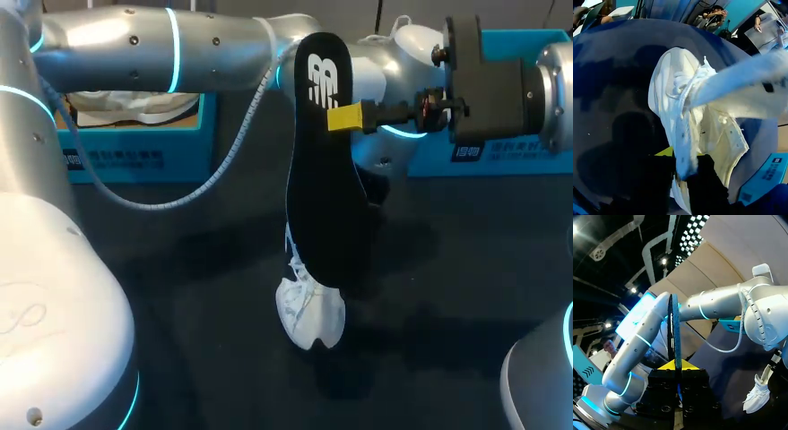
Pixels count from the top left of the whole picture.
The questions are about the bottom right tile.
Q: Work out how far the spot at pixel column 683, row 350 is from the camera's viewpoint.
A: 217.2 centimetres.
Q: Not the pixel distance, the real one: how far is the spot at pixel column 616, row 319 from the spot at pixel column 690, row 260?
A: 494.0 centimetres.
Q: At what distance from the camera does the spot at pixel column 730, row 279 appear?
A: 222.6 centimetres.
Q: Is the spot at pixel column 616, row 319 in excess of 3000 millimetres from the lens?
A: Yes.
